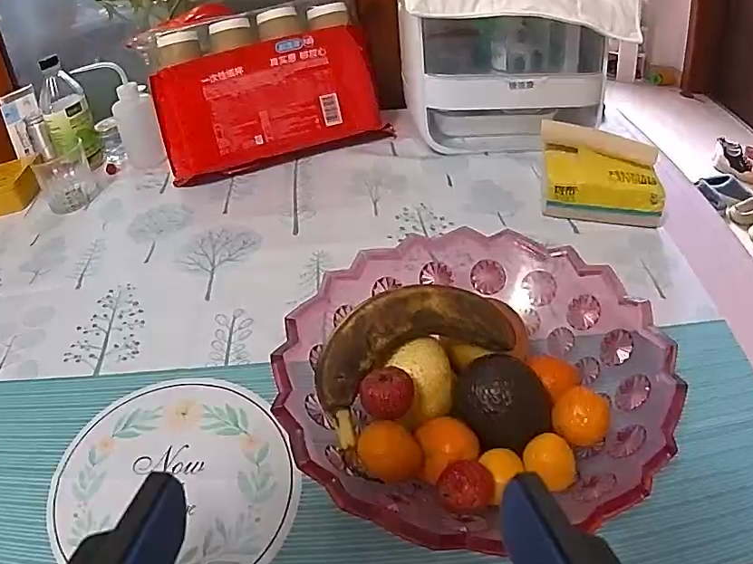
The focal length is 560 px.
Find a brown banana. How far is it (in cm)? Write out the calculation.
Pixel: (414, 317)
Edges: (314, 367), (507, 306)
Size in pixels = sqrt((507 - 314)^2 + (367 - 306)^2) = 202 px
Real size ≈ 13.0 cm
Distance from the camera = focal length * real size / size in pixels = 560 * 13.0 / 202 = 36.0 cm
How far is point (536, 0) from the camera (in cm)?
50.2
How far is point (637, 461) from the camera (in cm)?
29.5
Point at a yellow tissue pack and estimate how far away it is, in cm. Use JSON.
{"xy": [604, 180], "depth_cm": 52.3}
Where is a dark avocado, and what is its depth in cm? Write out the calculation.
Pixel: (500, 403)
Edges: (470, 427), (537, 376)
Size in pixels = sqrt((537 - 470)^2 + (427 - 376)^2) = 84 px
Real size ≈ 5.3 cm
Distance from the camera = focal length * real size / size in pixels = 560 * 5.3 / 84 = 35.3 cm
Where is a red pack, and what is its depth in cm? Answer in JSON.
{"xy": [269, 109], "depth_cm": 65.8}
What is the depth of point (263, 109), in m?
0.656
